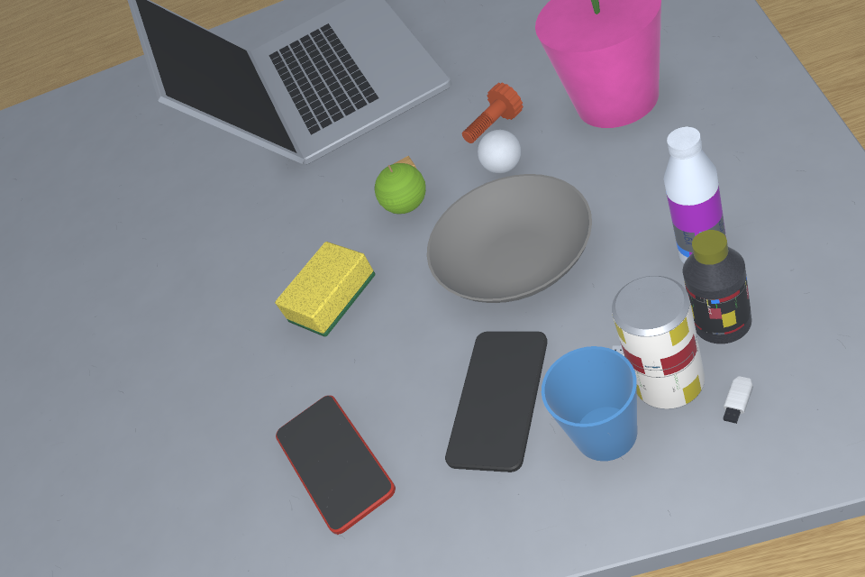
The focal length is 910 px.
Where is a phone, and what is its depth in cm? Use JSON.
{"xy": [497, 402], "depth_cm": 90.7}
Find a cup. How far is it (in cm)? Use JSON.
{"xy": [594, 398], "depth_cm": 86.1}
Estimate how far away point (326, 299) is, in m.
1.04
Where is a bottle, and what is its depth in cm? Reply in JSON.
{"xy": [717, 288], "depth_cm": 81.6}
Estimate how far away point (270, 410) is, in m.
1.01
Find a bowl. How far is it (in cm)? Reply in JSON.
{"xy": [509, 238], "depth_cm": 105.4}
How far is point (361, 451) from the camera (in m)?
0.92
